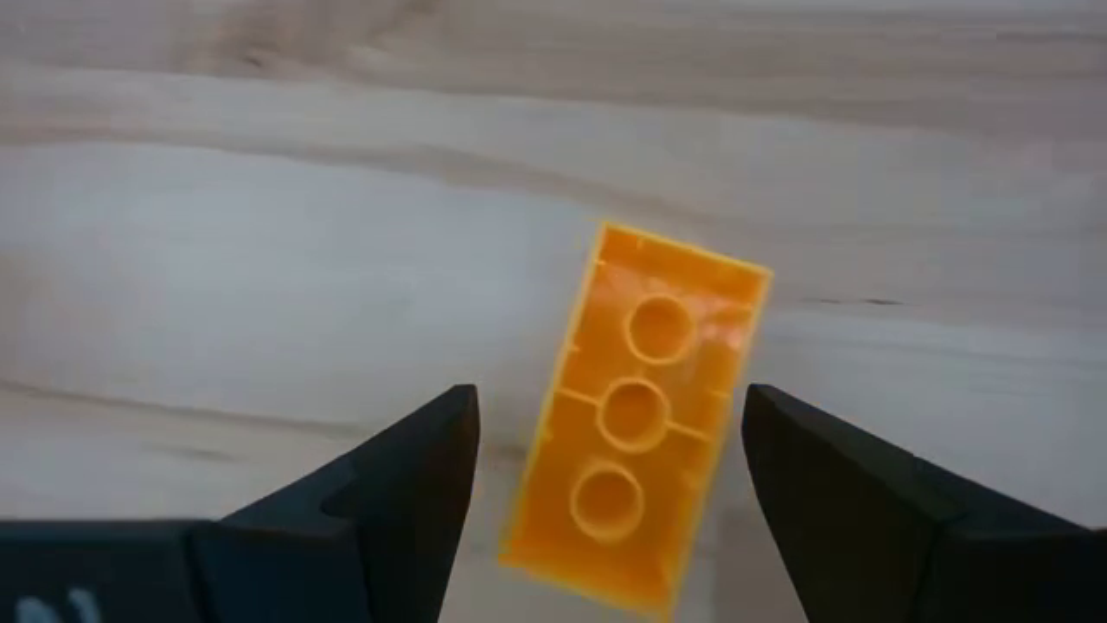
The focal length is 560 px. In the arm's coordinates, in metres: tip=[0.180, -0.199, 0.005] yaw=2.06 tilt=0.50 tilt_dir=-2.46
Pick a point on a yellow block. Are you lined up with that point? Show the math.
Yellow block: pixel (635, 412)
Spot straight below the gripper: (614, 409)
Error right in the picture ≈ 0.004 m
Error up in the picture ≈ 0.000 m
Picture right, in the arm's axes = (cos(yaw), sin(yaw)) = (cos(2.06), sin(2.06)) = (-0.470, 0.883)
Picture up, in the arm's axes = (-sin(yaw), cos(yaw)) = (-0.883, -0.470)
Move = error right · picture right + error up · picture up = 0.004 · (-0.470, 0.883) + 0.000 · (-0.883, -0.470) = (-0.002, 0.004) m
Target = tip + move = (0.180, -0.199) + (-0.002, 0.004) = (0.178, -0.195) m
Distance to move = √((-0.002)² + 0.004²) = 0.004 m
Lined up (within 0.02 m)? 0.004 < 0.02, so yes
